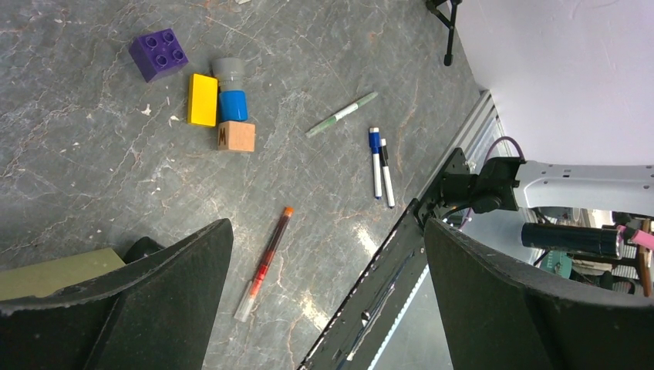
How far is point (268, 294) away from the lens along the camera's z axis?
40.5cm

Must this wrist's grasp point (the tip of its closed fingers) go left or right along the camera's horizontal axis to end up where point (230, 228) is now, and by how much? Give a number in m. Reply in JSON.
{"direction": "left", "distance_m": 0.043}

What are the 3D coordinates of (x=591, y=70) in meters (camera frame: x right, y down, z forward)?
(0.502, -0.224, 0.640)

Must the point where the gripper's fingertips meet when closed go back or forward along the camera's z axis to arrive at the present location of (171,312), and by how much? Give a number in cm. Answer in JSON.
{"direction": "back", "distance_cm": 5.8}

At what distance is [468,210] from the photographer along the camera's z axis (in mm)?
714

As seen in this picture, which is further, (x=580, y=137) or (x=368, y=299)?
(x=580, y=137)

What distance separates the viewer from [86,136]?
286 mm

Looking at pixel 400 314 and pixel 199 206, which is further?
pixel 400 314

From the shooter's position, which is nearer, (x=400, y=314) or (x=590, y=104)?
(x=400, y=314)

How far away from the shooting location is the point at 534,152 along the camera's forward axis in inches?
32.49

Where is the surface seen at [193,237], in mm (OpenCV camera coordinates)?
(-48, 18, 116)

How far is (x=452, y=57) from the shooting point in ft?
2.07

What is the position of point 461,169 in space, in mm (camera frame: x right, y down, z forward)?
(265, -35, 681)

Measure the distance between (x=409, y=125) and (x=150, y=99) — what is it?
41.0cm

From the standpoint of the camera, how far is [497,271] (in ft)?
0.28

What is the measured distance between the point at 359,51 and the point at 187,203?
333 millimetres

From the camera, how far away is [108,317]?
6.6 cm

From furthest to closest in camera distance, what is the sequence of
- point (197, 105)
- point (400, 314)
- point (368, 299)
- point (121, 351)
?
point (400, 314), point (368, 299), point (197, 105), point (121, 351)

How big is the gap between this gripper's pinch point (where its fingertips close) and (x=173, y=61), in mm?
240

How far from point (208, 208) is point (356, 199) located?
223mm

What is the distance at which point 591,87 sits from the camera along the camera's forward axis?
2.162ft

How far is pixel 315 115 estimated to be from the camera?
0.45 meters

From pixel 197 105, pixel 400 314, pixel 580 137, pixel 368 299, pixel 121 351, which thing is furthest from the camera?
pixel 580 137

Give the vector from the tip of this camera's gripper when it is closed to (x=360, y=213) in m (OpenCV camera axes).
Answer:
(0.045, 0.024, 0.358)

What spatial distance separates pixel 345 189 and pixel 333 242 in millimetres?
78

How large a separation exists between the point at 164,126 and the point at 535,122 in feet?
2.58

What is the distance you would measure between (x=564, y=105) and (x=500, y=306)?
31.64 inches
